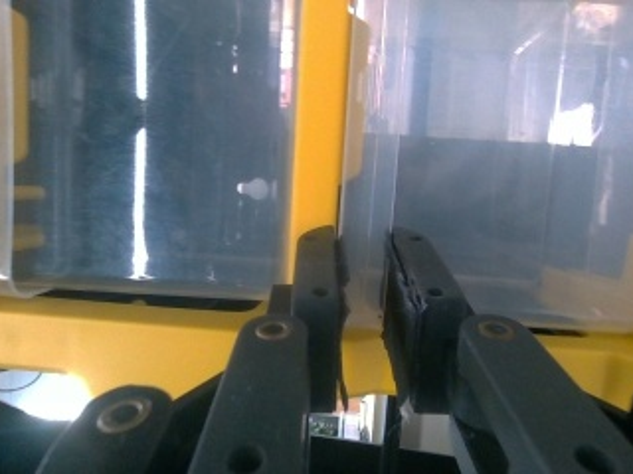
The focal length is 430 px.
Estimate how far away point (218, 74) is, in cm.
10.0
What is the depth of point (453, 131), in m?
0.095
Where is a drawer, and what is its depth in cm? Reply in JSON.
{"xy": [503, 178], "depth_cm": 9.5}
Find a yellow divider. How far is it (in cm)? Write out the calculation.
Location: (319, 127)
Edges: (295, 140), (342, 142)
Span in the image = √((342 − 295)² + (142 − 140)²) = 47 px
True span ≈ 1.0 cm
Distance = focal length × true span / span in the image = 430 × 1.0 / 47 = 9.1 cm
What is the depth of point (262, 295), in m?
0.102
